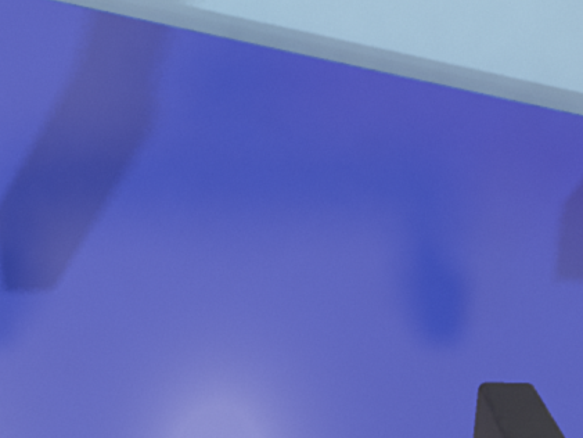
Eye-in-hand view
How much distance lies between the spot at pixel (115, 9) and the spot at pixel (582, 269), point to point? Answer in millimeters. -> 100 mm
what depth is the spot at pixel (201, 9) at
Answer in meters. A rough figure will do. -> I'd estimate 0.14 m.
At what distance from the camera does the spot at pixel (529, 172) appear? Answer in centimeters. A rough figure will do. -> 15 cm.
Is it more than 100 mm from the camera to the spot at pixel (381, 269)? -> Yes
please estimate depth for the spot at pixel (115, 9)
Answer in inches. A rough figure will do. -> It's 5 in away.
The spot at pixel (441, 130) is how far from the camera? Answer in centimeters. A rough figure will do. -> I'd estimate 15 cm.
